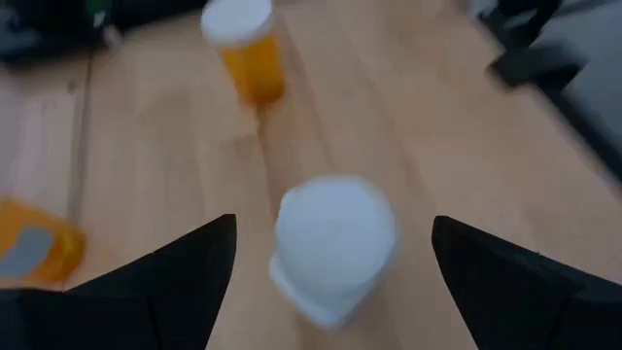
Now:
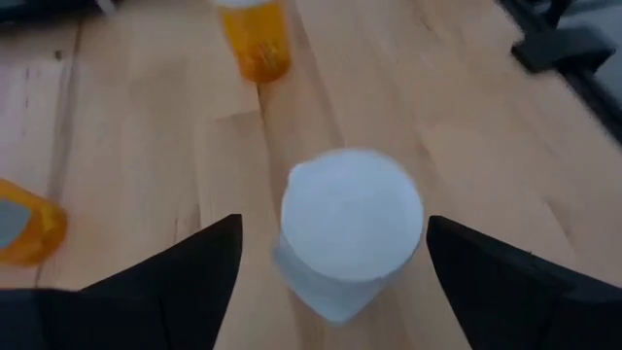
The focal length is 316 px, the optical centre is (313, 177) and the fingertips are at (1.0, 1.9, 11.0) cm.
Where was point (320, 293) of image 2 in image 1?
[313, 299]
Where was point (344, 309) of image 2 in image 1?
[333, 314]
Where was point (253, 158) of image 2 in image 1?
[253, 178]
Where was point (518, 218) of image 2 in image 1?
[498, 227]
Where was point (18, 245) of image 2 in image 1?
[45, 266]
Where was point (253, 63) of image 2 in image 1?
[250, 91]
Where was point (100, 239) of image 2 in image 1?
[115, 259]
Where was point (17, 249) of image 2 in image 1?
[43, 270]
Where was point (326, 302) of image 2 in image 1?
[318, 307]
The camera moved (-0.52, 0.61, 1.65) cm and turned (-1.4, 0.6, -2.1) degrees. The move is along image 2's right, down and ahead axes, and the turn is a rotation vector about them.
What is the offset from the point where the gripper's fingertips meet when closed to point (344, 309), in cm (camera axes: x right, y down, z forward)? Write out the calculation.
In image 1: (333, 314)
Lens distortion: small
Without the rotation = (333, 314) rotated by (1.4, -0.6, 2.1) degrees = (325, 305)
Parallax in x = 325 - 344 = -19 px
Pixels from centre = 325 - 313 = 12 px
Depth = (focal length × move right - pixels from centre × move ahead) / parallax = (316 × (-0.52) - 12 × 1.65) / (-19) = (-164.32 - 19.8) / (-19) = -184.12 / (-19) = 9.7 cm
Right of the camera = (x - centre x) × depth / focal length = (344 - 313) × 9.7 / 316 = 1.0 cm
Down from the camera = (y - centre y) × depth / focal length = (309 - 177) × 9.7 / 316 = 4.1 cm
Offset = (right, down, depth) - fingertips = (1.0, 4.1, 9.7) - (1.0, 1.9, 11.0) = (0.0, 2.2, -1.3) cm
If I closed now, would that point be between the fingertips? maybe
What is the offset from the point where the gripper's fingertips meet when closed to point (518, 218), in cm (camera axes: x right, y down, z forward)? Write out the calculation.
In image 1: (498, 227)
Lens distortion: small
Without the rotation = (498, 227) rotated by (1.4, -0.6, 2.1) degrees = (491, 225)
Parallax in x = 491 - 518 = -27 px
Pixels from centre = 491 - 313 = 178 px
Depth = (focal length × move right - pixels from centre × move ahead) / parallax = (316 × (-0.52) - 178 × 1.65) / (-27) = (-164.32 - 293.7) / (-27) = -458.02 / (-27) = 17.0 cm
Right of the camera ≈ 11.2 cm
Down from the camera ≈ 2.2 cm
Offset = (right, down, depth) - fingertips = (11.2, 2.2, 17.0) - (1.0, 1.9, 11.0) = (10.2, 0.3, 6.0) cm
If I closed now, would that point be between the fingertips? no
